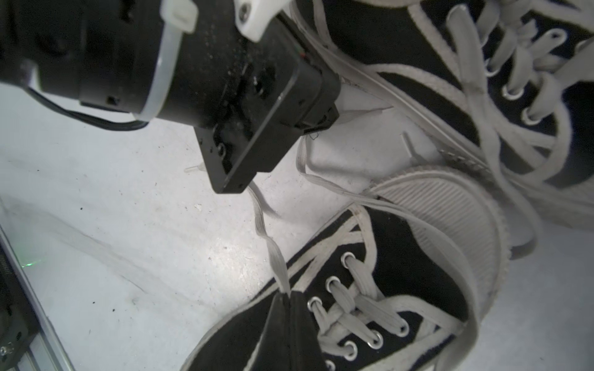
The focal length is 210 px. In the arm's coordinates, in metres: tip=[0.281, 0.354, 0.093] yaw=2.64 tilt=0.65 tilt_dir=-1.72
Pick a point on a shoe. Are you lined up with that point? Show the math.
Shoe: at (522, 71)
Going straight down, the gripper lands at: (301, 287)
Gap right in the picture ~ 0.108 m
Gap up in the picture ~ 0.103 m
Picture right, in the arm's axes = (cos(yaw), sin(yaw)) = (cos(2.64), sin(2.64)) = (-0.877, 0.481)
Picture up, in the arm's axes = (-sin(yaw), cos(yaw)) = (-0.481, -0.877)
Move = gap right * picture right + gap up * picture up = 0.108 * (-0.877, 0.481) + 0.103 * (-0.481, -0.877) = (-0.144, -0.038) m
Target = tip + move = (0.281, 0.354) + (-0.144, -0.038) = (0.137, 0.316) m
Distance to move = sqrt((-0.144)**2 + (-0.038)**2) = 0.149 m
Lined up (within 0.02 m)? 0.149 >= 0.02, so no
